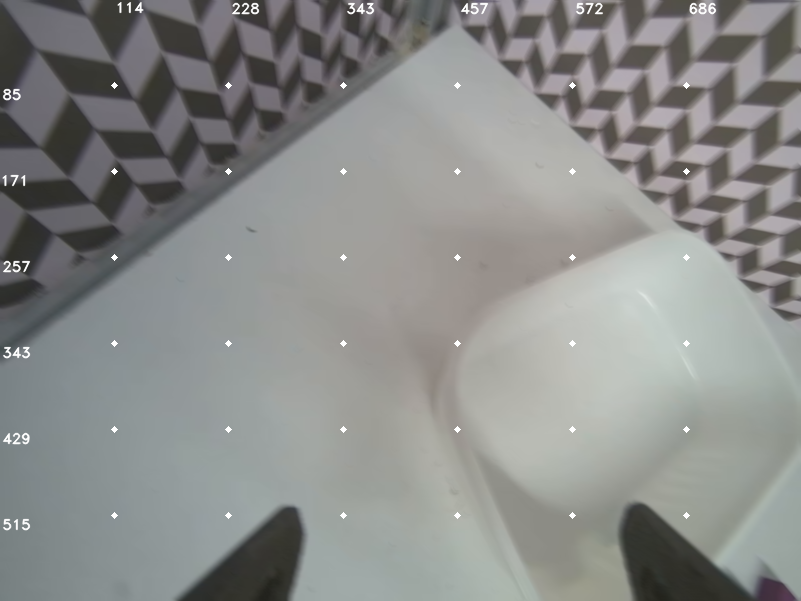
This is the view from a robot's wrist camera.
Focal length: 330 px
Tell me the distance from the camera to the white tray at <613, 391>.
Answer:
About 26.5cm.
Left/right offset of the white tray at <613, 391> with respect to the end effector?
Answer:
13.3cm to the right.
